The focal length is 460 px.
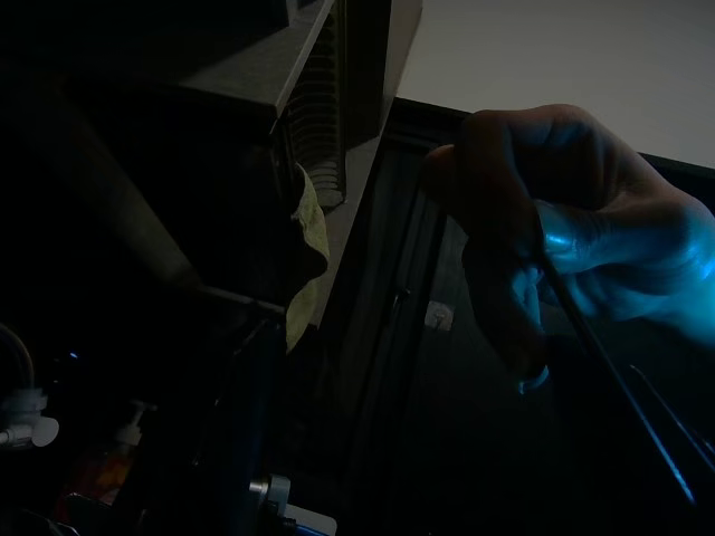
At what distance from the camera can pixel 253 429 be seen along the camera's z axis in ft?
0.283

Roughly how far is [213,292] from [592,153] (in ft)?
2.175

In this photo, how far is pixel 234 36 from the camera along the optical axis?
13.27 inches

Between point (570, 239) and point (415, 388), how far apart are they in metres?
0.642

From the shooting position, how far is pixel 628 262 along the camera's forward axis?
163 mm

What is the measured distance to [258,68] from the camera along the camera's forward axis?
1.070ft

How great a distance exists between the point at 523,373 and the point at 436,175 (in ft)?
0.276

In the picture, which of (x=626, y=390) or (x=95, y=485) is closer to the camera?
(x=626, y=390)

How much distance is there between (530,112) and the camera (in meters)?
0.162

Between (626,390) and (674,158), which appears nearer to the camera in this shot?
(626,390)

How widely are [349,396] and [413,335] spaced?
0.488 feet

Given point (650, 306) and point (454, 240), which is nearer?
point (650, 306)

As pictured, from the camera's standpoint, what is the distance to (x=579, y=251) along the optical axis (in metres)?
0.144

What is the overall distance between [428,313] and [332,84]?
40.8 cm

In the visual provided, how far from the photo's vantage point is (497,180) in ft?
0.472

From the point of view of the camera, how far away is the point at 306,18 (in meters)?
0.348

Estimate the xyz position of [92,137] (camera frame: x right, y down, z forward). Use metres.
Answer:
(-0.259, -0.122, 0.437)

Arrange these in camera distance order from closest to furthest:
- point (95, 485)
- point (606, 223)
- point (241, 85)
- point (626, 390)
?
point (626, 390), point (606, 223), point (241, 85), point (95, 485)

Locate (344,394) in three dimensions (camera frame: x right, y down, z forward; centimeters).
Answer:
(-3.1, 20.8, 74.5)

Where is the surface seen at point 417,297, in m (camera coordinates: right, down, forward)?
(0.093, 0.055, 0.809)

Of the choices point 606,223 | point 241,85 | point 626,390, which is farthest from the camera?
point 241,85

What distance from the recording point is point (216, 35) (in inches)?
13.28

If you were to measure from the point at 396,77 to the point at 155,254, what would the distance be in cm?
53.3
